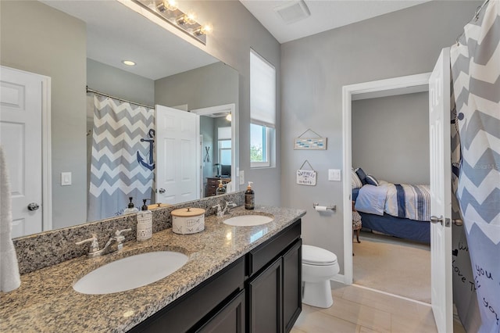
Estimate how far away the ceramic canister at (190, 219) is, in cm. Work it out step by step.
Opposite edges: (171, 220), (204, 220)
Actual span: about 17.6 cm
Span in pixels = 204 - 171 = 33 px
Focal length: about 230 px
Depth = focal length * actual span / span in pixels = 230 * 17.6 / 33 = 122.7 cm
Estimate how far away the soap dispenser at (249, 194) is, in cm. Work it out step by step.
Opposite edges: (249, 181), (249, 209)
Actual span: about 22.6 cm
Span in pixels = 209 - 181 = 28 px
Depth = focal length * actual span / span in pixels = 230 * 22.6 / 28 = 185.6 cm
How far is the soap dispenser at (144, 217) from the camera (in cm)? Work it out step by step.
Opposite edges: (144, 198), (144, 240)
Actual span: about 20.3 cm
Span in pixels = 240 - 198 = 42 px
Depth = focal length * actual span / span in pixels = 230 * 20.3 / 42 = 111.2 cm
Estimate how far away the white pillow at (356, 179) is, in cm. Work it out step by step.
Opposite edges: (352, 167), (355, 188)
Actual span: about 37.3 cm
Span in pixels = sqrt((355 - 352)^2 + (188 - 167)^2) = 21 px
Depth = focal length * actual span / span in pixels = 230 * 37.3 / 21 = 408.5 cm
